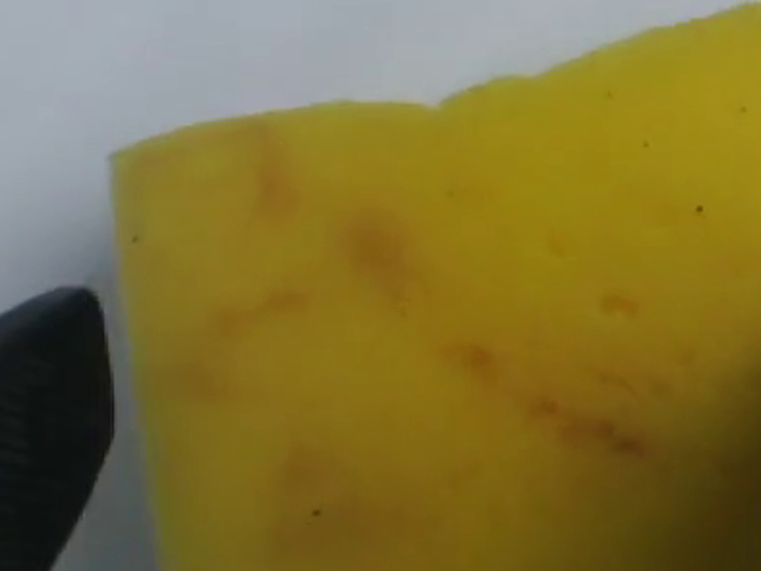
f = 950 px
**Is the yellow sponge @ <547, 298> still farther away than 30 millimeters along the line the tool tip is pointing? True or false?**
false

